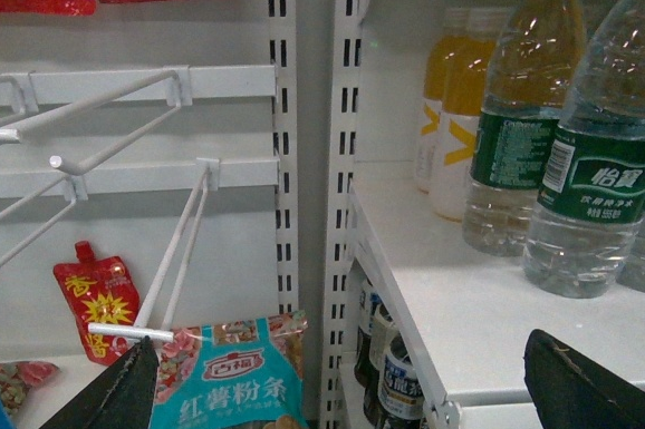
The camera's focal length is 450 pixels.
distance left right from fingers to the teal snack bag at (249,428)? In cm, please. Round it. left: 6 cm
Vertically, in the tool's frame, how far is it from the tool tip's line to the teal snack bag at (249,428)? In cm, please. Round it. down: 31 cm
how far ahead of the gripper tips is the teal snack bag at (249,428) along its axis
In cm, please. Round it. 23 cm
